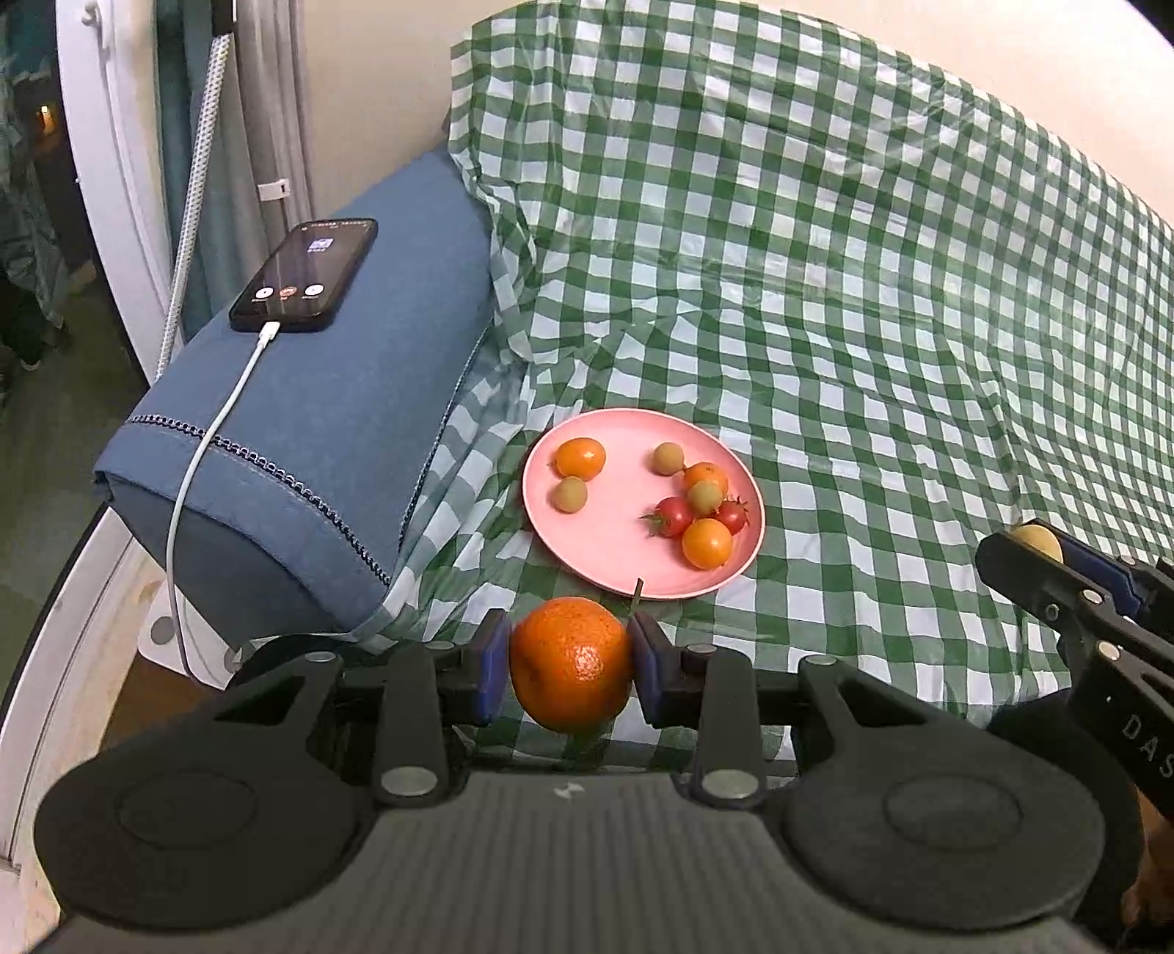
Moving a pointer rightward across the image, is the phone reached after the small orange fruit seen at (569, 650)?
no
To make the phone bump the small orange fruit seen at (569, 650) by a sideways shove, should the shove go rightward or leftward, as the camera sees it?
rightward
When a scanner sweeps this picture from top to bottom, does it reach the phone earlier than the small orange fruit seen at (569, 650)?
yes
